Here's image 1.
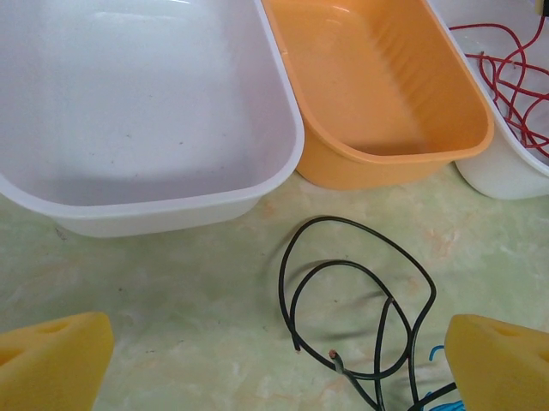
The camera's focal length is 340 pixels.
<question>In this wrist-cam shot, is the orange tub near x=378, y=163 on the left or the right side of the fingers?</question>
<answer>Right.</answer>
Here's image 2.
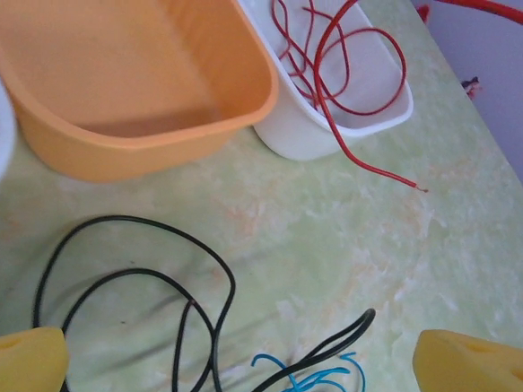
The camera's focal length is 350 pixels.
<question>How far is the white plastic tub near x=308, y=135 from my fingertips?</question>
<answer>Approx. 0.199m.</answer>
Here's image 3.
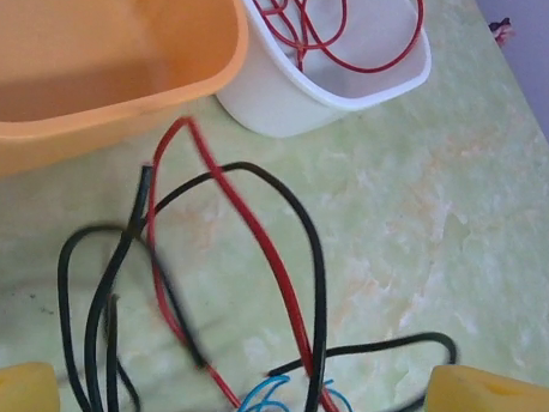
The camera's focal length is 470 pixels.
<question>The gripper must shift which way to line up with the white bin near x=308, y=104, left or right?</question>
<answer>Right.</answer>
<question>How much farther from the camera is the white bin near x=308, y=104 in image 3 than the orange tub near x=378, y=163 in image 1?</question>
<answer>0.039m.</answer>
